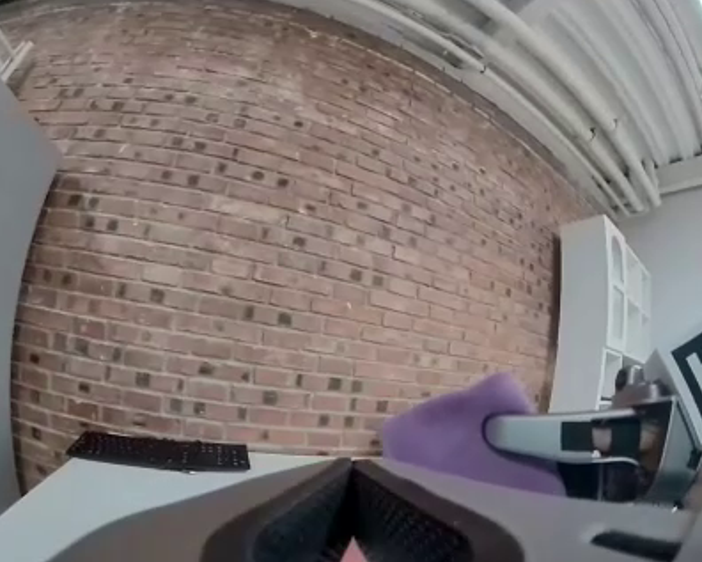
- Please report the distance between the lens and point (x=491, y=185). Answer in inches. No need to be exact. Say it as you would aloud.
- forty-seven inches
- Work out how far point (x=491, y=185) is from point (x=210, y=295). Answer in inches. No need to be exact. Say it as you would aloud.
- fifty inches
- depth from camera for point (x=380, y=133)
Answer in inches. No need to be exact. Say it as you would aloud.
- thirty-nine inches
